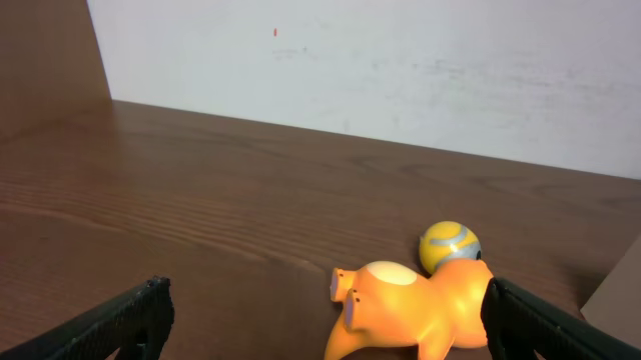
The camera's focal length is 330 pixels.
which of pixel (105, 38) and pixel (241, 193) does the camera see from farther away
pixel (105, 38)
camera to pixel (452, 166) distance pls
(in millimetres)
around 549 millimetres
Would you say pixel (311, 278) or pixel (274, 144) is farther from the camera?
pixel (274, 144)
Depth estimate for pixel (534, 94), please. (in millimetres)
around 523 millimetres
